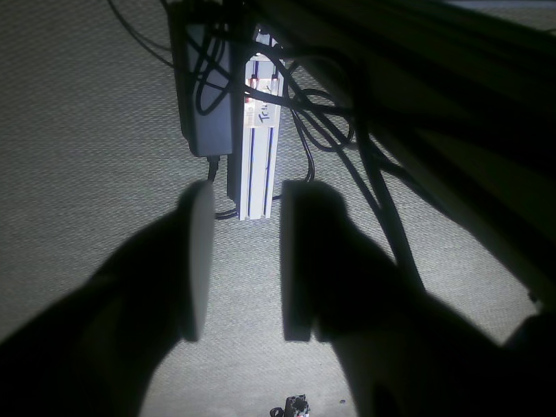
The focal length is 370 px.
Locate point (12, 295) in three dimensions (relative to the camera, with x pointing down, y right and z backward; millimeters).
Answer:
(192, -587, -783)

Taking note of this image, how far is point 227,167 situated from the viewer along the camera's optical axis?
2.326ft

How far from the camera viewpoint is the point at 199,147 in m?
0.62

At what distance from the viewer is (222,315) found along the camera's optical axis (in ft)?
3.24

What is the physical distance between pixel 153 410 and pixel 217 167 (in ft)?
3.12

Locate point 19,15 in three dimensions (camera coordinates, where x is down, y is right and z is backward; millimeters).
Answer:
(-271, -363, -511)

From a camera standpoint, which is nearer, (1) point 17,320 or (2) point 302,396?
(1) point 17,320

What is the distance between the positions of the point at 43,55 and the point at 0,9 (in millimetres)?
72

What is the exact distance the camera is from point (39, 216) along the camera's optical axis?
689 mm

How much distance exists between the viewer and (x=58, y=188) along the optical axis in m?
0.67

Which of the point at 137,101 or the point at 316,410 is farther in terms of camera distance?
the point at 316,410

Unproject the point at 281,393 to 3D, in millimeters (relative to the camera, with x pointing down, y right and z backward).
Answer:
(670, 11, -1324)

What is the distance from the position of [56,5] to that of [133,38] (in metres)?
0.11

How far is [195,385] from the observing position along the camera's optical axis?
3.826 ft

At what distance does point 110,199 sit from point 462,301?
3.491ft

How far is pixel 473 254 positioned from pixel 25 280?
1.12 meters

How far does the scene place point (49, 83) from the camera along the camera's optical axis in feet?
1.86

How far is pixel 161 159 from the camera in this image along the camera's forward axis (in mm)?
683

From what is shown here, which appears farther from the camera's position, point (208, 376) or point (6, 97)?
point (208, 376)

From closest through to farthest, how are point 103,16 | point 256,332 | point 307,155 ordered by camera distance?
point 103,16 → point 307,155 → point 256,332

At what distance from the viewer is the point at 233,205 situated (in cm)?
77.8

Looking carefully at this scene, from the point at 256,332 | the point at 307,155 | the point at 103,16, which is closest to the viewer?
the point at 103,16

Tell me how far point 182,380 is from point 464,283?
910mm
